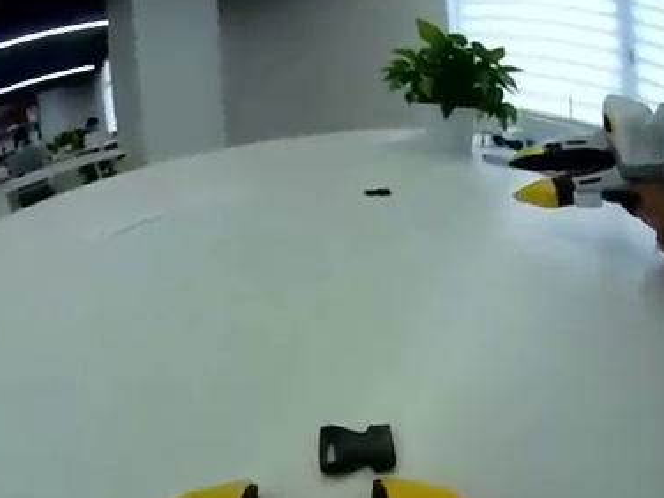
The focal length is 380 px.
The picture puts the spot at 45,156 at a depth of 2.73 m.
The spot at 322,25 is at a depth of 2.52 m.
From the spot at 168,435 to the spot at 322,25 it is 2.99 m.
